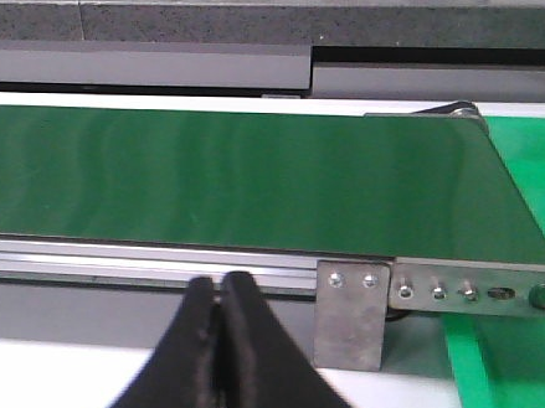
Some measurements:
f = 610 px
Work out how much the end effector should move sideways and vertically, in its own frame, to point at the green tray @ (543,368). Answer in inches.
right: 6.3 inches / down: 5.4 inches
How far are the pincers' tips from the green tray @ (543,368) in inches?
10.3 inches
